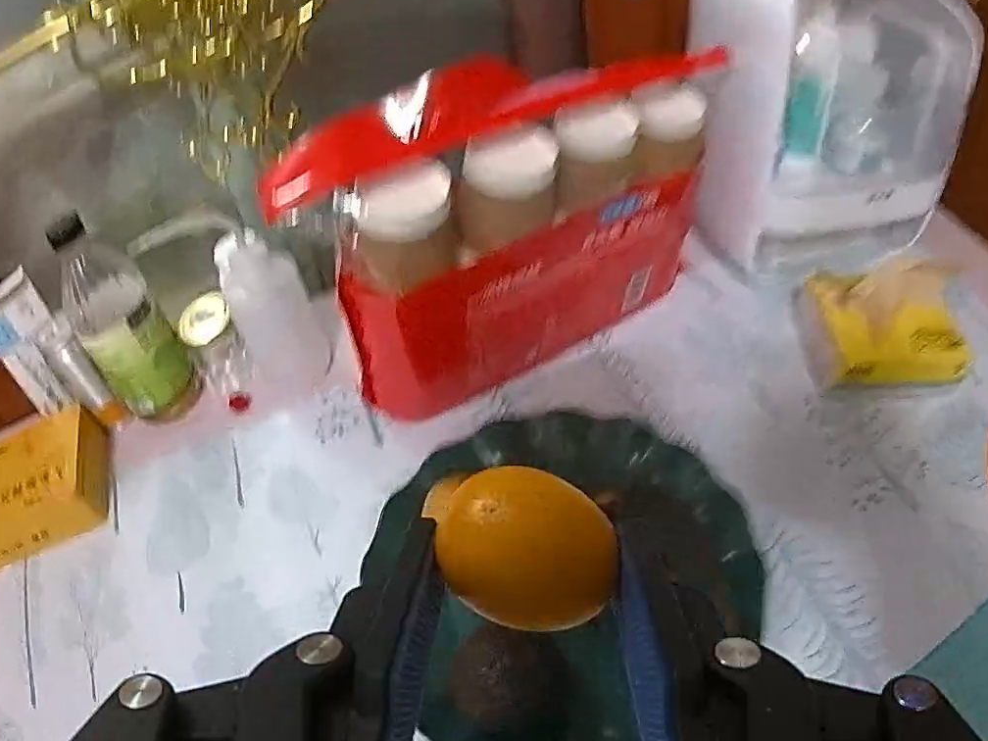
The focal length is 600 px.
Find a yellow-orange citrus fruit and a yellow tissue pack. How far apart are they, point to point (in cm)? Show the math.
Yellow-orange citrus fruit: at (527, 546), depth ≈ 9.8 cm
Yellow tissue pack: at (885, 330), depth ≈ 39.4 cm
Offset in the image plane ≈ 28.4 cm
Depth offset = 39.4 - 9.8 = 29.6 cm
Distance = √(offset in the image plane² + depth offset²) = √(28.4² + 29.6²) = 41.0 cm
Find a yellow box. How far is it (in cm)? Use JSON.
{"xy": [27, 502], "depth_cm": 35.4}
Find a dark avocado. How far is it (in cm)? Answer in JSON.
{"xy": [498, 673], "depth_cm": 27.1}
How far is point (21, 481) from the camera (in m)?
0.366
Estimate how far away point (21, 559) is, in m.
0.369
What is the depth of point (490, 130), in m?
0.316
